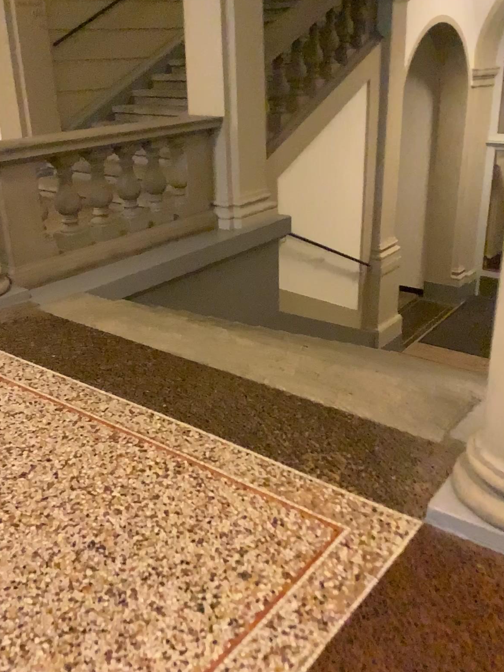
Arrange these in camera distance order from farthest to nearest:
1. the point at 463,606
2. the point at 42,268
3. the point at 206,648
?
the point at 42,268 → the point at 463,606 → the point at 206,648

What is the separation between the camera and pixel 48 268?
434cm

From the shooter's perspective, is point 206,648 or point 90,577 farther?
point 90,577

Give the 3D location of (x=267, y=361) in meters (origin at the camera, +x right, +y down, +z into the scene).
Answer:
(0.07, 0.12, 3.23)

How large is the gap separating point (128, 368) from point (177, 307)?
1364 mm

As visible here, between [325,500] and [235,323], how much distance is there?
2173 mm

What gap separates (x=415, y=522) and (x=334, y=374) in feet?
3.39

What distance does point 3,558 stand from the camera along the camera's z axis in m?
2.03

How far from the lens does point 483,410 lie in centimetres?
207

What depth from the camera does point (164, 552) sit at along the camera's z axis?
205cm

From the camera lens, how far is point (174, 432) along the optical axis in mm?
2661

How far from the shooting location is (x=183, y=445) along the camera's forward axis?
2574mm

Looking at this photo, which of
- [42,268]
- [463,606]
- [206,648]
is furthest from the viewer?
[42,268]

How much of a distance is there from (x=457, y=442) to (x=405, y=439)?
0.18 m

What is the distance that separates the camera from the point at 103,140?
174 inches

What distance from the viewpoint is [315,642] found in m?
1.74

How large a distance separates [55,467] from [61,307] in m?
1.67

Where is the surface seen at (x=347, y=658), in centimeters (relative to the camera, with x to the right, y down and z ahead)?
(23, 78, 170)

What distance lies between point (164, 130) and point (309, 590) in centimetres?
364

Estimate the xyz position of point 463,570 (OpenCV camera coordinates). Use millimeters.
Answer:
(596, 662, 1968)

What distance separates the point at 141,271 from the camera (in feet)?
15.3

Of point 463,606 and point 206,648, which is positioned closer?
point 206,648

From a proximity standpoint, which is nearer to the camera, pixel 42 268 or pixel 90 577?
pixel 90 577
